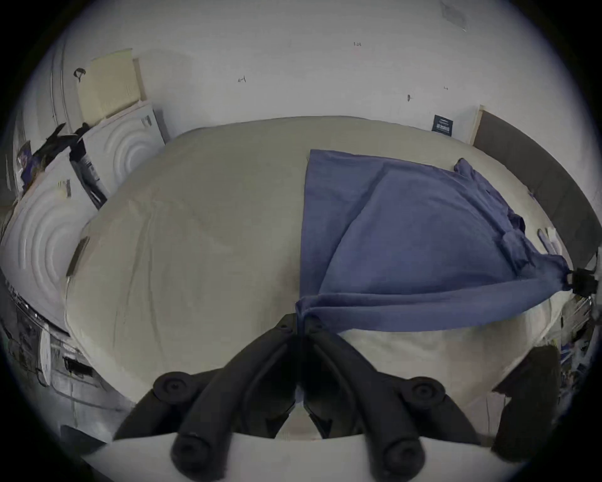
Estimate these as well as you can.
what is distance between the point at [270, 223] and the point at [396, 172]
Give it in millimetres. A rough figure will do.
273

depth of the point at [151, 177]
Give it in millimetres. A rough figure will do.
454

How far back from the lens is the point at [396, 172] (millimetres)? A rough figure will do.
316

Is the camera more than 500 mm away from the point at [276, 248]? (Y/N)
N

